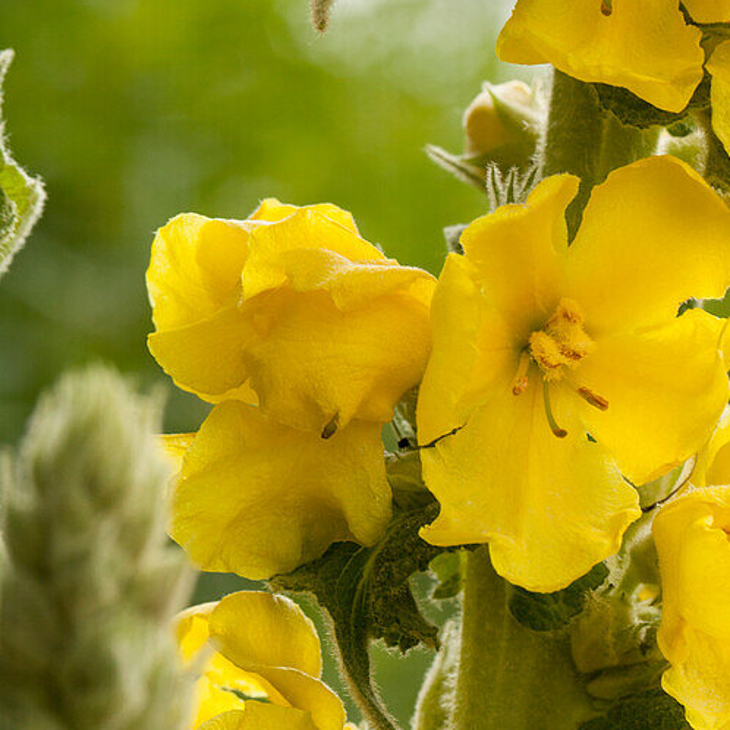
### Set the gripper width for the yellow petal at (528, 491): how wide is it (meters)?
0.016 meters

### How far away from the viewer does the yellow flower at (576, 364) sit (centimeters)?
22.3 centimeters

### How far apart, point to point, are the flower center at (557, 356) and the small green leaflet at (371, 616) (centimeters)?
2.7 centimeters

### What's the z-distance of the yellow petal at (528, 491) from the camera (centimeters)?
21.5 centimeters

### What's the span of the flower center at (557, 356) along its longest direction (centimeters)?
1.2 centimeters

